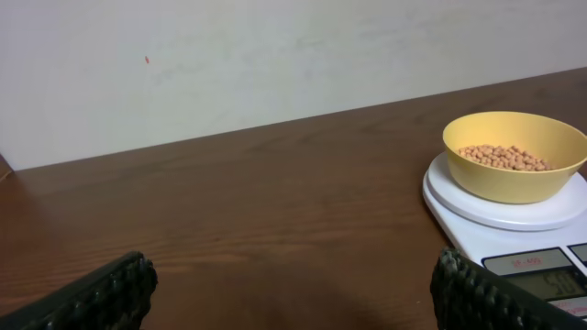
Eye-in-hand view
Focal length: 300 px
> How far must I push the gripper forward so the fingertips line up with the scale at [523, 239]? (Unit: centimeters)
13.2 centimeters
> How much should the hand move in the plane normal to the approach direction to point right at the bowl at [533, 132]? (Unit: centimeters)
right: 25.4 centimeters, down: 3.5 centimeters
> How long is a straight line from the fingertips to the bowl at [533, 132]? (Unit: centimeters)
34.4 centimeters
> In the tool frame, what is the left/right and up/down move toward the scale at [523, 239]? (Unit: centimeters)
right: 19.9 centimeters, down: 9.9 centimeters
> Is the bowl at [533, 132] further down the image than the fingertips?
no
